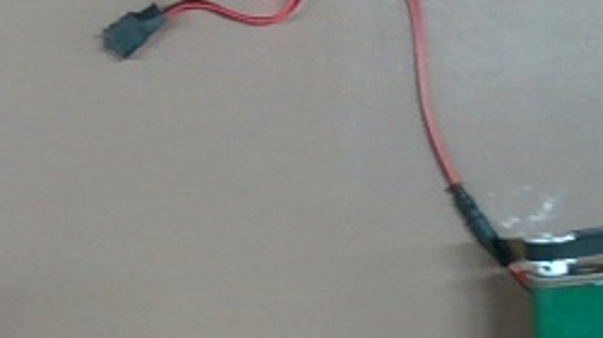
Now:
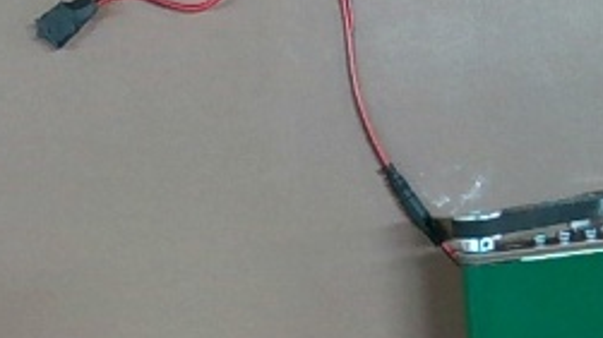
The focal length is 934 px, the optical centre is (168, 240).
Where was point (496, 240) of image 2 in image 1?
[569, 264]
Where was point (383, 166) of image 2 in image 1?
[450, 185]
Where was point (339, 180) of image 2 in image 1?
[406, 198]
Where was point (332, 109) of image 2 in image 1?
[400, 125]
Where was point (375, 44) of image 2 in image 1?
[446, 60]
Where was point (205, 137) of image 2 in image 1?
[270, 151]
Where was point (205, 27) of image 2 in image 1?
[273, 40]
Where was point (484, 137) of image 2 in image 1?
[555, 158]
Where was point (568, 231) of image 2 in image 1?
out of view
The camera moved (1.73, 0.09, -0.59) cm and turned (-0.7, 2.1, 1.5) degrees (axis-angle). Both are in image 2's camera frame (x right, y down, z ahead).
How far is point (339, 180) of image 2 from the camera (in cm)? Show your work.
In image 1: (406, 198)
Lens distortion: small
With the camera's turn undone = (406, 198) rotated by (0.7, -2.1, -1.5) degrees = (369, 181)
Parallax in x = 369 - 339 = 30 px
Pixels from centre = 369 - 168 = 201 px
Depth = (focal length * move right - pixels from centre * move ahead) / parallax = (934 * 1.73 - 201 * (-0.59)) / 30 = (1615.82 - (-118.59)) / 30 = 1734.41 / 30 = 57.8 cm
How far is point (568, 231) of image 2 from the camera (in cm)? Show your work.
In image 1: out of view, so can't triangulate
Estimated depth ≈ 52.8 cm
